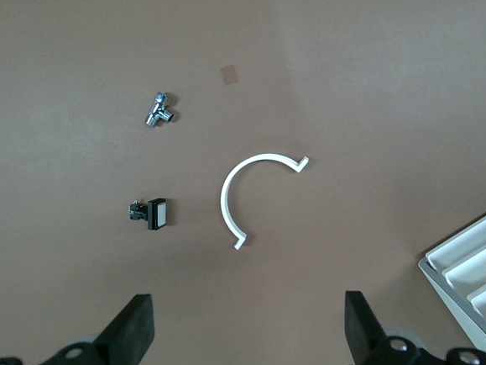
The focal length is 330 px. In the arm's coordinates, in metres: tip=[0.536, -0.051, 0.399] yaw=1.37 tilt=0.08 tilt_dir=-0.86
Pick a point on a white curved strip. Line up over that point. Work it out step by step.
White curved strip: pixel (262, 157)
Spot straight below the gripper: (277, 176)
Offset right in the image ≈ -0.024 m
Offset up in the image ≈ 0.034 m
Image right, in the arm's axes = (cos(yaw), sin(yaw)) = (cos(1.37), sin(1.37)) = (0.199, 0.980)
Image up, in the arm's axes = (-sin(yaw), cos(yaw)) = (-0.980, 0.199)
Move = offset right × image right + offset up × image up = -0.024 × (0.199, 0.980) + 0.034 × (-0.980, 0.199) = (-0.038, -0.017) m
Target = tip + move = (0.536, -0.051) + (-0.038, -0.017) = (0.498, -0.068) m
Length of the move = √((-0.038)² + (-0.017)²) = 0.042 m
Lined up already (within 0.02 m)? 0.042 ≥ 0.02, so no
